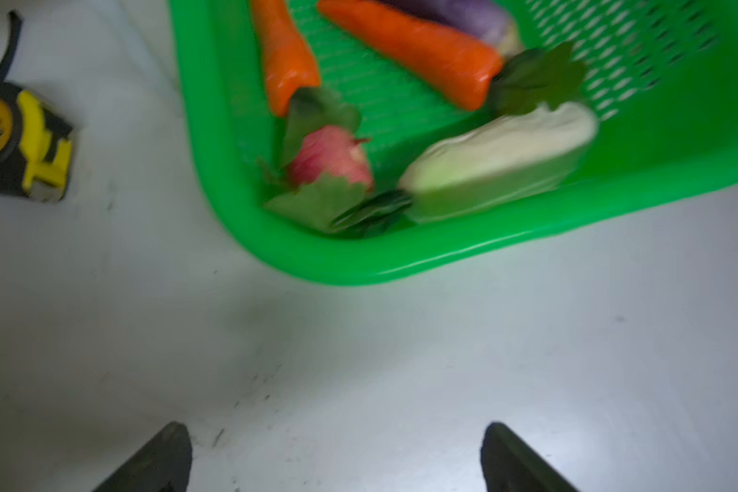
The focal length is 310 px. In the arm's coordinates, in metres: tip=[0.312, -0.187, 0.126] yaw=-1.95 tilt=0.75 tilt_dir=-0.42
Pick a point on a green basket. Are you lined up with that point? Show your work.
Green basket: pixel (683, 46)
Going straight down, the gripper lands at: (329, 400)
Offset right in the picture: about 0.181 m
Offset up in the picture: about 0.166 m
Picture right, in the arm's axes = (cos(yaw), sin(yaw)) = (cos(-1.95), sin(-1.95)) = (-0.370, -0.929)
Picture up, in the arm's axes = (-sin(yaw), cos(yaw)) = (0.929, -0.370)
Move = offset right * picture right + offset up * picture up = 0.181 * (-0.370, -0.929) + 0.166 * (0.929, -0.370) = (0.087, -0.230) m
Target = tip + move = (0.312, -0.187) + (0.087, -0.230) = (0.399, -0.417) m
Length of the move = sqrt(0.087^2 + (-0.230)^2) = 0.246 m
Lined up (within 0.02 m)? 0.246 >= 0.02, so no
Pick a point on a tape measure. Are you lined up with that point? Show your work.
Tape measure: pixel (4, 134)
Going straight down, the gripper lands at: (329, 400)
Offset right in the picture: about -0.208 m
Offset up in the picture: about 0.154 m
Picture right, in the arm's axes = (cos(yaw), sin(yaw)) = (cos(-1.95), sin(-1.95)) = (-0.370, -0.929)
Picture up, in the arm's axes = (-sin(yaw), cos(yaw)) = (0.929, -0.370)
Move = offset right * picture right + offset up * picture up = -0.208 * (-0.370, -0.929) + 0.154 * (0.929, -0.370) = (0.220, 0.136) m
Target = tip + move = (0.312, -0.187) + (0.220, 0.136) = (0.532, -0.051) m
Length of the move = sqrt(0.220^2 + 0.136^2) = 0.259 m
Lined up (within 0.02 m)? 0.259 >= 0.02, so no
